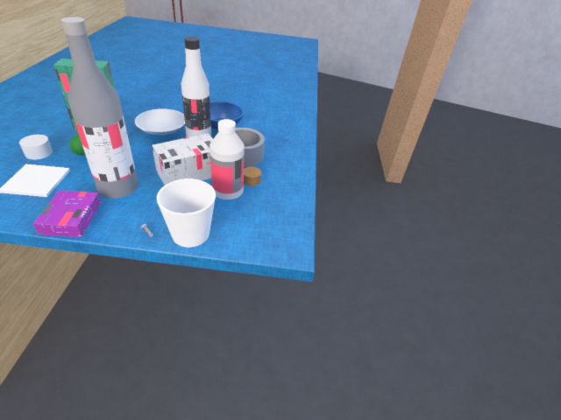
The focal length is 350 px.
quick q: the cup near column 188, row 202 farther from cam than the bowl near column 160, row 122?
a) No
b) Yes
a
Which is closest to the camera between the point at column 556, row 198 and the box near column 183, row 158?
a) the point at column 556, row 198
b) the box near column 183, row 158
b
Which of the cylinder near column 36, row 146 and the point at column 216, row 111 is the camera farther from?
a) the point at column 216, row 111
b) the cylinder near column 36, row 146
a
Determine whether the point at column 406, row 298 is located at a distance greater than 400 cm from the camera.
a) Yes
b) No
b
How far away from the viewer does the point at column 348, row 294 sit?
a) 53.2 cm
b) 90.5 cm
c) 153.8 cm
c
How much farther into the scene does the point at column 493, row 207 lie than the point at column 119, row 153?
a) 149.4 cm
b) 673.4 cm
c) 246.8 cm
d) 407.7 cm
a
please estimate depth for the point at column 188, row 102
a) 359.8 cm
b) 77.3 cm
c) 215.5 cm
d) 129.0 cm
b
